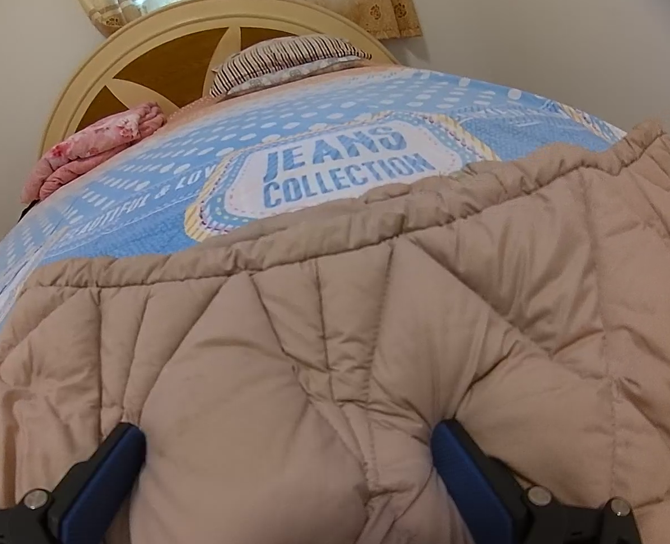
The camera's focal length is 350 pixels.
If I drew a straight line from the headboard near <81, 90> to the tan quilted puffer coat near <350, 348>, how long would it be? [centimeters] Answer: ~181 centimeters
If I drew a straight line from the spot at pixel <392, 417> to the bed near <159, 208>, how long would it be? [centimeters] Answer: ~39 centimeters
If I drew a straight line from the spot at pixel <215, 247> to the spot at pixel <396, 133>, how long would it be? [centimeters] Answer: ~33 centimeters
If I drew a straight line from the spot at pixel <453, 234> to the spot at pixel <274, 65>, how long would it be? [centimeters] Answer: ~130 centimeters
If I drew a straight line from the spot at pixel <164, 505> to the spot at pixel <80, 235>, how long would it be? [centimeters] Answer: ~49 centimeters
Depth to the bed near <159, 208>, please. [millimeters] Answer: ~386 millimeters
